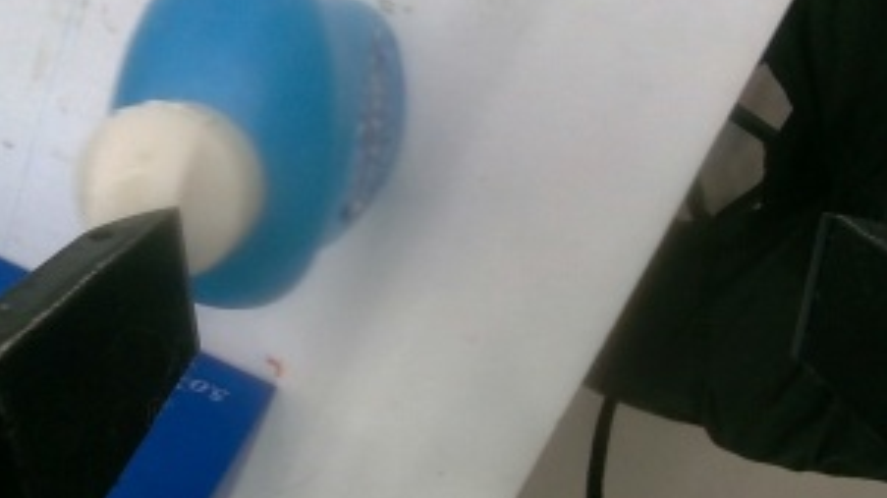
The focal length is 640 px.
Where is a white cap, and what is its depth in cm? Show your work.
Location: (166, 154)
Edge pixels: (92, 141), (253, 215)
Size in pixels = √((253 - 92)² + (215 - 141)²) = 177 px
Actual size ≈ 3.1 cm
Depth = focal length · actual size / size in pixels = 640 · 3.1 / 177 = 11.2 cm
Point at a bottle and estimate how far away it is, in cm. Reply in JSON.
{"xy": [249, 131], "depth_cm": 13.1}
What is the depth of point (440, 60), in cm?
29.3
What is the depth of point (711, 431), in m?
0.46
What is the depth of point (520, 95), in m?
0.29
